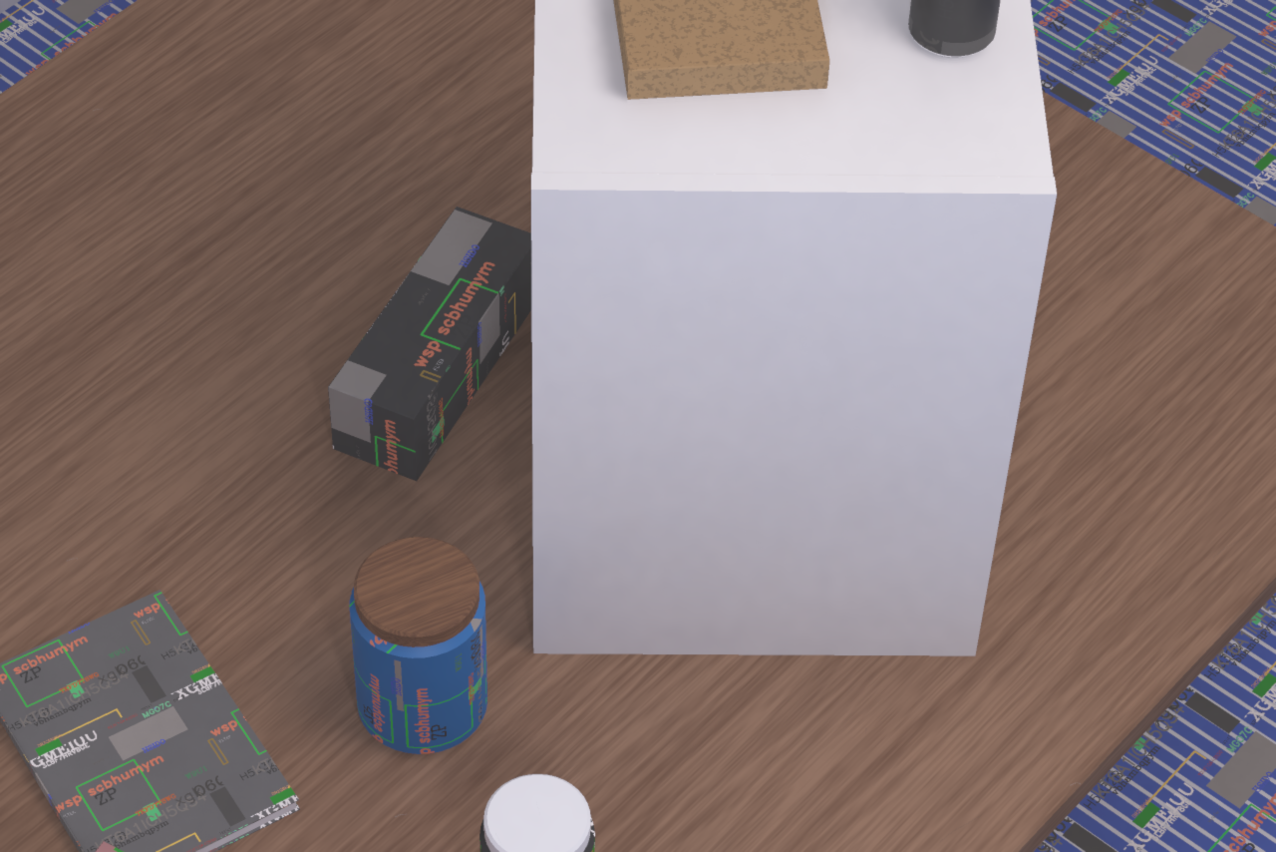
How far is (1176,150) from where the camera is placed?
11.414ft

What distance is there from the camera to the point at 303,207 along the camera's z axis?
8.008ft

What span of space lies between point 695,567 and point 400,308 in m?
0.329

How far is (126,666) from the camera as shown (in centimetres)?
214.3

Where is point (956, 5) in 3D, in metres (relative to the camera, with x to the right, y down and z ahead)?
(0.188, -0.248, 1.868)

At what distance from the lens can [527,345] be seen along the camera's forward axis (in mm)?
2354

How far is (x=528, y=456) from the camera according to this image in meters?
2.285

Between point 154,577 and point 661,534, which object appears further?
point 154,577

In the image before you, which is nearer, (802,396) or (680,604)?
(802,396)

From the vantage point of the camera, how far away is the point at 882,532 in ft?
6.802

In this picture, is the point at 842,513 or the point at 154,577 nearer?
the point at 842,513

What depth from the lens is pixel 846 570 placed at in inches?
82.84

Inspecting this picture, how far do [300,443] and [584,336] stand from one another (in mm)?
427

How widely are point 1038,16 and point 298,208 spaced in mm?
1408

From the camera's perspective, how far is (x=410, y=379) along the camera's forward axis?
223.7cm

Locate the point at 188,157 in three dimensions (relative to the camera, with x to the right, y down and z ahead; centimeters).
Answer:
(-35.1, -21.0, 247.3)

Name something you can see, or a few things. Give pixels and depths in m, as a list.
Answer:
- box (433, 344): 2.259 m

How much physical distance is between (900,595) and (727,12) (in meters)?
0.448
